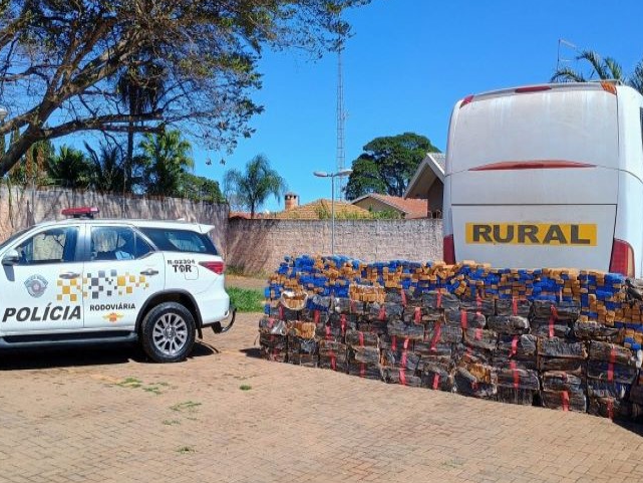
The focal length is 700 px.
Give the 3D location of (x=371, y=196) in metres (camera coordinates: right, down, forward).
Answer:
(3.75, -3.37, 52.33)

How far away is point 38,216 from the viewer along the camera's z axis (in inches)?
723

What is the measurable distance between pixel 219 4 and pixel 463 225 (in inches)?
418

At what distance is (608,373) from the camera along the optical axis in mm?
6894

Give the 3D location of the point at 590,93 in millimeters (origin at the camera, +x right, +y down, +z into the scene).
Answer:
(3085, -1692, 8034)

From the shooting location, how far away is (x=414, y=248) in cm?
2455

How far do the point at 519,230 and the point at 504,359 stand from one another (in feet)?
5.34

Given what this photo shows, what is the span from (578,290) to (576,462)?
78.9 inches

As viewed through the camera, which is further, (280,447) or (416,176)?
(416,176)

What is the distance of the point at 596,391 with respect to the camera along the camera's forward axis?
6.98 metres

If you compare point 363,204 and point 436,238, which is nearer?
point 436,238

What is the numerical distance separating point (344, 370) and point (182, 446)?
3208 mm

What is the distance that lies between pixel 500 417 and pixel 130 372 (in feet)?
15.4

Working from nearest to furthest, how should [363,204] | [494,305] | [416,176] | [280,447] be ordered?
[280,447], [494,305], [416,176], [363,204]

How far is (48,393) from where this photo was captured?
7.81 meters

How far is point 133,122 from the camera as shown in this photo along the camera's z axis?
19.4m

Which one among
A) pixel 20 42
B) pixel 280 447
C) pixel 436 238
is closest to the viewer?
pixel 280 447

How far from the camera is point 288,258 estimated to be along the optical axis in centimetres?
950

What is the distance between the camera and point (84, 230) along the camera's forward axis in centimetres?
926

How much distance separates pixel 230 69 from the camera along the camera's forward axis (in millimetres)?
17362

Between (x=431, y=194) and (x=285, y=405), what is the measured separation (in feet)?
98.8

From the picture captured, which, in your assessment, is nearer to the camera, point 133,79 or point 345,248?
point 133,79

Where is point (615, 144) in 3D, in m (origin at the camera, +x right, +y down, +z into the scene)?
(3.25, -1.08, 7.75)
